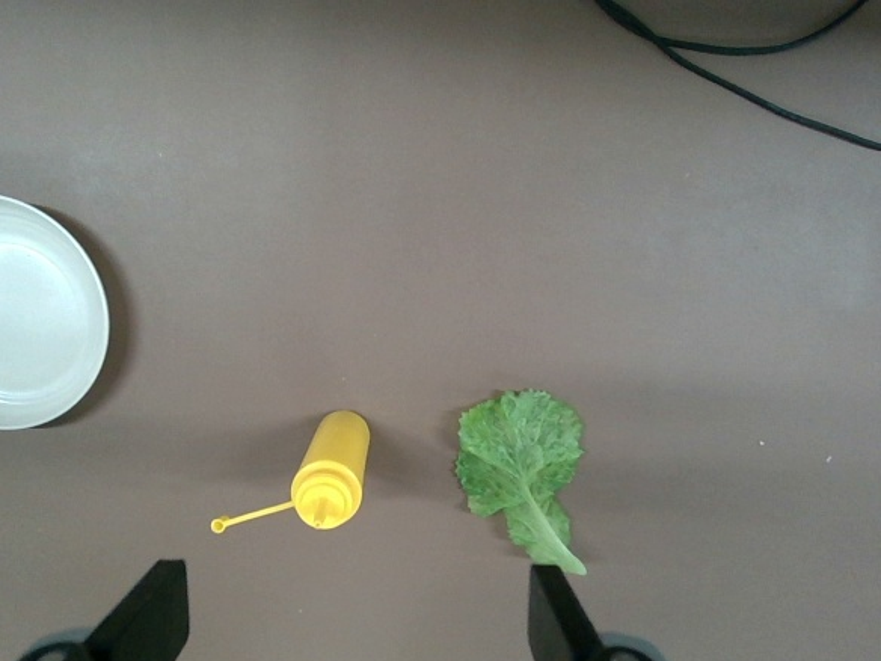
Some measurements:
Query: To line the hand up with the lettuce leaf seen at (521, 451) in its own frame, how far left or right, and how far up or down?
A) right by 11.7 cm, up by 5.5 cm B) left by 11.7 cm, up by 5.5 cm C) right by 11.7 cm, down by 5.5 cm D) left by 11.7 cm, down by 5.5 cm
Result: C
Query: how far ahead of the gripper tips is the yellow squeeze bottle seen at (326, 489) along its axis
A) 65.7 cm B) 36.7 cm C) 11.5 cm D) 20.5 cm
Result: D
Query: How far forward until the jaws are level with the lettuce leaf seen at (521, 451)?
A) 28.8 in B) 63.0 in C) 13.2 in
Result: C
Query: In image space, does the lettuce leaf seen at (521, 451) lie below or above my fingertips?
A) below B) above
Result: B
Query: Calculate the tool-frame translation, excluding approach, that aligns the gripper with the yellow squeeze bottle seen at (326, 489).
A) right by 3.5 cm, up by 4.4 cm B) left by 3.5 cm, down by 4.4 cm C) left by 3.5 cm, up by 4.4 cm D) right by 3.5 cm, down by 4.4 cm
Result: B
